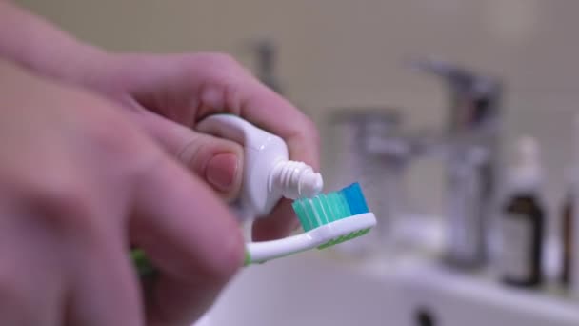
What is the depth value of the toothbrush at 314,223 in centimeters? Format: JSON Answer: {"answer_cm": 33.0}
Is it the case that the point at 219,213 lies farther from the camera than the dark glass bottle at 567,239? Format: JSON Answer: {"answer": false}
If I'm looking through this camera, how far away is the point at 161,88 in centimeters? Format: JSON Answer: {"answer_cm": 38.6}
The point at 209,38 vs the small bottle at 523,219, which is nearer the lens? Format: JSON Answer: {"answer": "small bottle at 523,219"}
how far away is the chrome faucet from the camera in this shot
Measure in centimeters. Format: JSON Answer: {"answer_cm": 58.0}
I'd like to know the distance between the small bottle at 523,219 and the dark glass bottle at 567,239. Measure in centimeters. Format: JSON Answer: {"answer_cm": 3.2}
